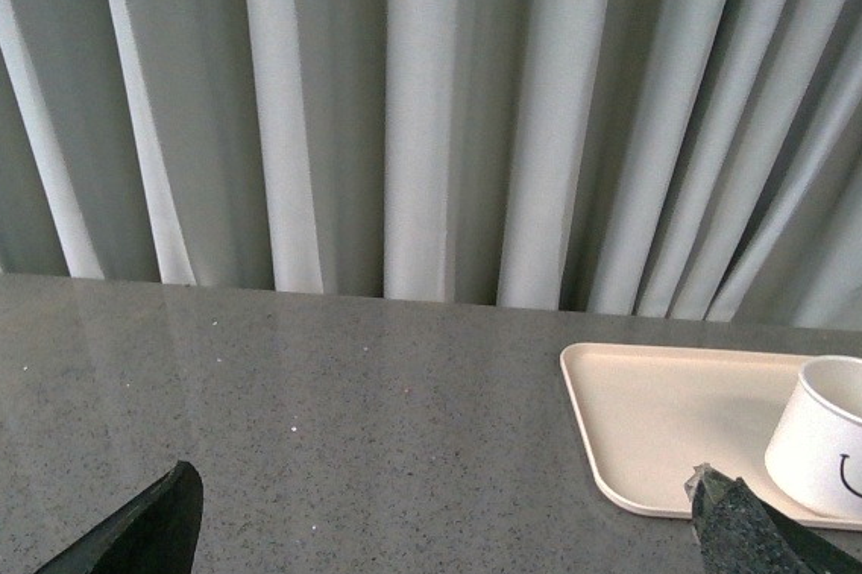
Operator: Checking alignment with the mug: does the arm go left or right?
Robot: Right
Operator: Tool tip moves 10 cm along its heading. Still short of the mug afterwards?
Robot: Yep
